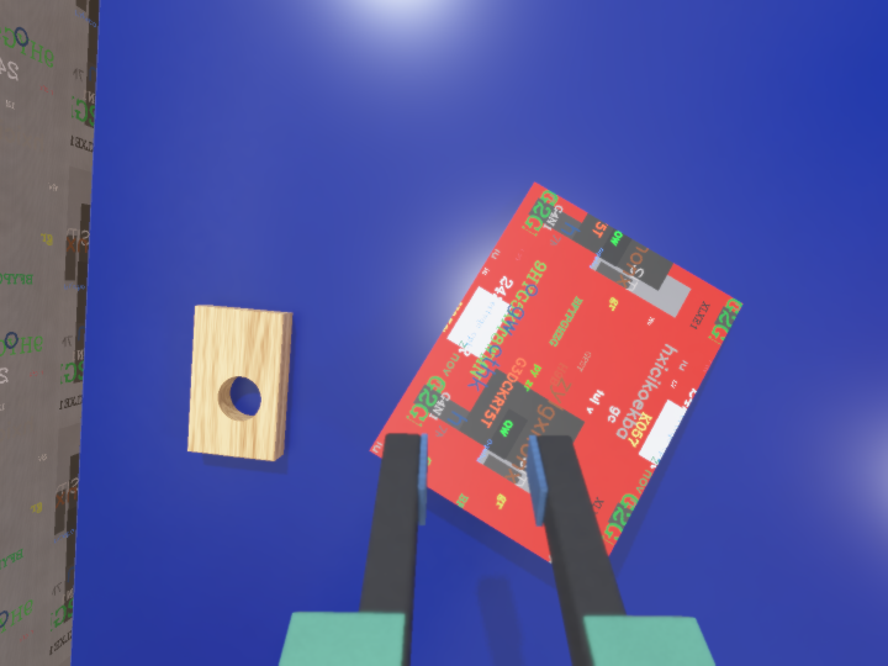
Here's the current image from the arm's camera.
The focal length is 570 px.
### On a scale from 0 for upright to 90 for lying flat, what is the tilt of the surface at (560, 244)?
Approximately 76°.

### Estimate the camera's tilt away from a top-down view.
Approximately 7°.

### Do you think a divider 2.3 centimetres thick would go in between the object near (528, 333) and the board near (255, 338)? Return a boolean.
True

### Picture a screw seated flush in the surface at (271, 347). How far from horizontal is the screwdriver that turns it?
Approximately 90°.

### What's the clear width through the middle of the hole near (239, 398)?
Approximately 1.9 centimetres.

